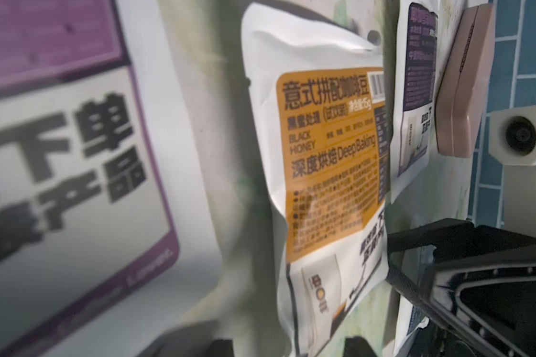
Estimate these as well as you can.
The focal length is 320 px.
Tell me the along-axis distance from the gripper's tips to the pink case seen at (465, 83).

Approx. 22.1 cm.

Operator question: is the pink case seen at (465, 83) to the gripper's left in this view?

No.

